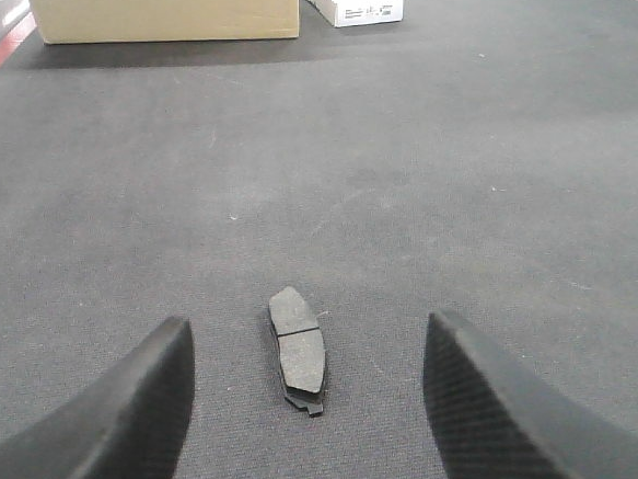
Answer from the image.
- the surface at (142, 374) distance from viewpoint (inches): 3.5
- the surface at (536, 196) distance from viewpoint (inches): 22.3
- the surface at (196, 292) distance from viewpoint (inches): 17.9
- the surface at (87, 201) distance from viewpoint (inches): 21.9
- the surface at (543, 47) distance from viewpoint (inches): 36.5
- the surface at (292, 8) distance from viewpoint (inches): 36.7
